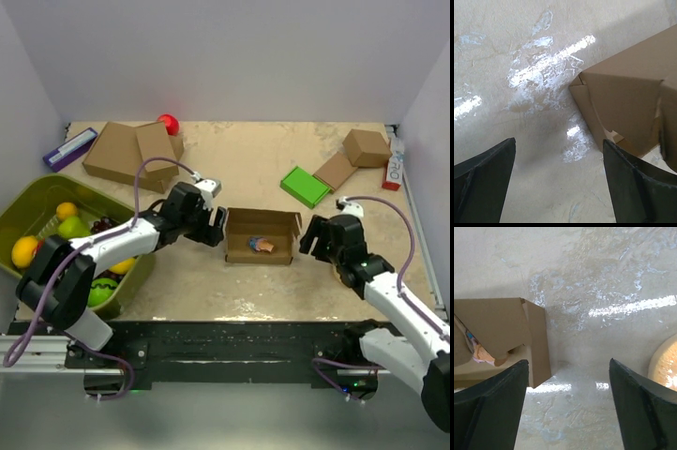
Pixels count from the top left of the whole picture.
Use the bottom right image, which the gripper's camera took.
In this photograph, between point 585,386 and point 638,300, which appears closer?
point 638,300

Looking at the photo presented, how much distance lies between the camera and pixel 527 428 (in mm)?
250

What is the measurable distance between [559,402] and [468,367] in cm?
15.0

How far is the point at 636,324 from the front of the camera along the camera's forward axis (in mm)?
204

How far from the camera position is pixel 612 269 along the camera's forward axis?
0.691 feet

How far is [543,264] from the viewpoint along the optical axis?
0.774 feet

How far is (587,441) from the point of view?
225 mm

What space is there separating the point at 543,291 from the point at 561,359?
9.0 cm

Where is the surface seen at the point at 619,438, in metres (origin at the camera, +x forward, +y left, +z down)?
(0.214, -0.064, 0.120)

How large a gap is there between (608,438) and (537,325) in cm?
16.1

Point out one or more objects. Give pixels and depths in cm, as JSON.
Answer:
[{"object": "box", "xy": [492, 329], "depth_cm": 13.8}]

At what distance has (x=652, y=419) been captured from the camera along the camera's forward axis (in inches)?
2.83

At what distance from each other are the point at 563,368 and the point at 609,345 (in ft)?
0.214

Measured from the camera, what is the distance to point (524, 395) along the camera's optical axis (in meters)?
0.139

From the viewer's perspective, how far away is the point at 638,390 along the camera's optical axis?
0.283ft

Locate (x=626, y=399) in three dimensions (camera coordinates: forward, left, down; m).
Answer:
(0.106, -0.036, 0.036)

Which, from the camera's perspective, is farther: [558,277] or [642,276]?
[558,277]

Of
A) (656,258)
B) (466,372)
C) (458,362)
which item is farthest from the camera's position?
(466,372)
